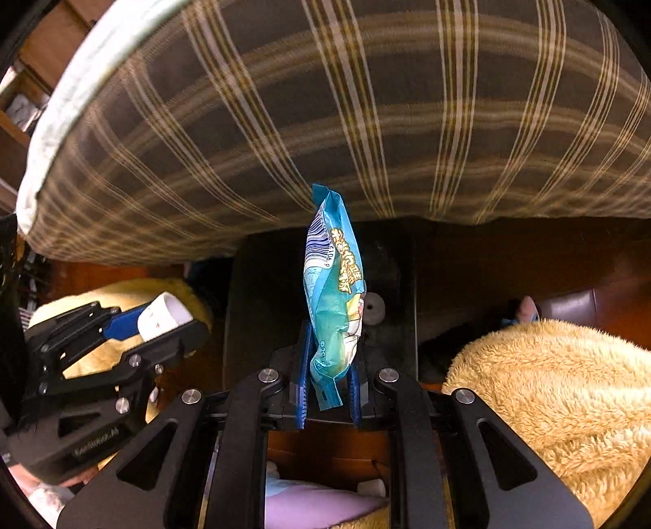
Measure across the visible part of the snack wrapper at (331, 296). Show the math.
True size ≈ 2.3 cm
Edges: (305, 297), (364, 296)
Size in pixels = sqrt((364 - 305)^2 + (297 - 296)^2) = 59 px
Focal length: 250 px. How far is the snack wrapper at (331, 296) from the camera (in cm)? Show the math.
Depth = focal length * true size / size in pixels = 250 * 2.3 / 59 = 9.7 cm
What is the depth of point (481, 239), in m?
0.357
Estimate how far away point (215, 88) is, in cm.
6.9
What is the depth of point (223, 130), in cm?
8.7
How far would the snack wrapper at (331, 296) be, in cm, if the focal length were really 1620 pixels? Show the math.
Depth = focal length * true size / size in pixels = 1620 * 2.3 / 59 = 63.2 cm
